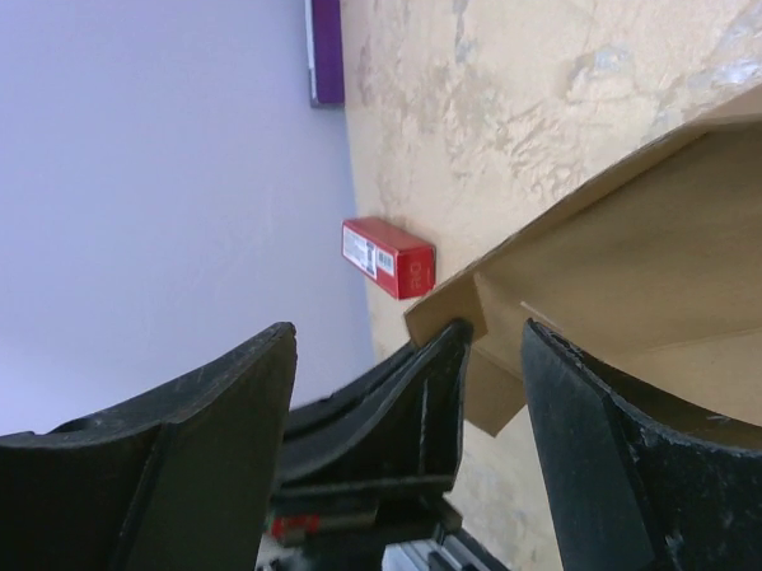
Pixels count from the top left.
Operator: The cardboard seen at x=668, y=266 would fall on which page of a book spread, right or left, if the image is printed as-is?
Robot: Right.
Operator: If an object sitting exactly at the photo's centre swapped places with the cardboard seen at x=668, y=266, which way would that object move, left or right?
Robot: Right.
